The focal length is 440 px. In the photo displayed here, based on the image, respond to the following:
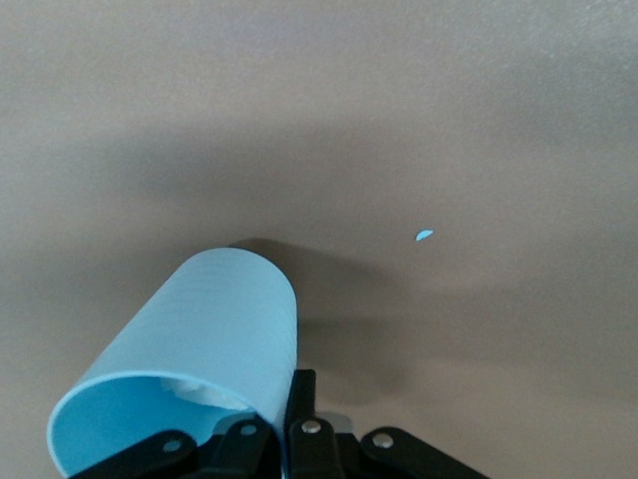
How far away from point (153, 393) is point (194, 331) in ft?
0.202

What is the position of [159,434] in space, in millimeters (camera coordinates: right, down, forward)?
(-41, 50, 112)

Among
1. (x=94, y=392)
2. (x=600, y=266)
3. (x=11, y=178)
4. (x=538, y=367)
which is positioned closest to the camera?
(x=94, y=392)

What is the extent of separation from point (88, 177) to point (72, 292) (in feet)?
0.214

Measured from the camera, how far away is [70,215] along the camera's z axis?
206 mm

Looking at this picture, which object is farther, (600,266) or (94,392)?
(600,266)

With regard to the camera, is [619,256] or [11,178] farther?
[11,178]

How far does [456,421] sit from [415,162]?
4.88 inches

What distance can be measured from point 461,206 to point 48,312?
216mm

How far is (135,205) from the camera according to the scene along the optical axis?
0.197 m

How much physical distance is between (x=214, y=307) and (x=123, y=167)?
0.292ft

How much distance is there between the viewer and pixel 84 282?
0.719ft

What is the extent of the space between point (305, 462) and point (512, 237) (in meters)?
0.117

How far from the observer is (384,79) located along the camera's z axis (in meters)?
0.156

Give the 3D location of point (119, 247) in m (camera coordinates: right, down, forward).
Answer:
(-0.095, 0.004, 0.207)

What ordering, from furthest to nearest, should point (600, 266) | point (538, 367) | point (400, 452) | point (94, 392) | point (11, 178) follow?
point (11, 178), point (538, 367), point (600, 266), point (94, 392), point (400, 452)

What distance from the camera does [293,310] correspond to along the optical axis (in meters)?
0.183

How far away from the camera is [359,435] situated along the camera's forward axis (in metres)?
0.219

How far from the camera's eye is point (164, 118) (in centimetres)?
17.8

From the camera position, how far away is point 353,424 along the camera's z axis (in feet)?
0.708

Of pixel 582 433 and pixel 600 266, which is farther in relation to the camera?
pixel 582 433

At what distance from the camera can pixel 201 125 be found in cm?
17.6

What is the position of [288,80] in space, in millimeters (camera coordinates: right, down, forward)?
(-11, -60, 163)
